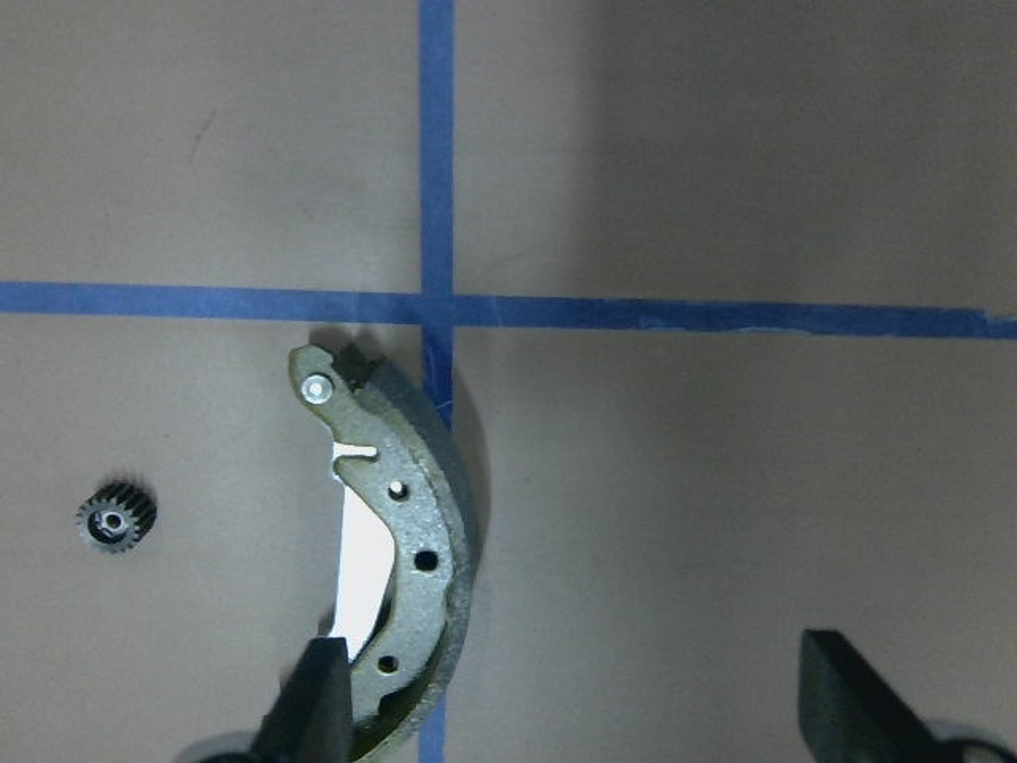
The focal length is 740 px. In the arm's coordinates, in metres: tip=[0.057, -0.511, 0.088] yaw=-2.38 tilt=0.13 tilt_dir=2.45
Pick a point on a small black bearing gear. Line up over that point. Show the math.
Small black bearing gear: pixel (118, 515)
Spot straight below the gripper: (546, 485)
Offset right in the picture ≈ -0.143 m
Offset up in the picture ≈ -0.005 m
Picture right, in the arm's axes = (cos(yaw), sin(yaw)) = (cos(-2.38), sin(-2.38)) = (-0.724, -0.690)
Picture up, in the arm's axes = (-sin(yaw), cos(yaw)) = (0.690, -0.724)
Move = offset right × picture right + offset up × picture up = -0.143 × (-0.724, -0.690) + (-0.005) × (0.690, -0.724) = (0.100, 0.102) m
New position = tip + move = (0.057, -0.511) + (0.100, 0.102) = (0.157, -0.409) m
Distance to move = √(0.100² + 0.102²) = 0.143 m
Already lined up (within 0.02 m)? 0.143 ≥ 0.02, so no
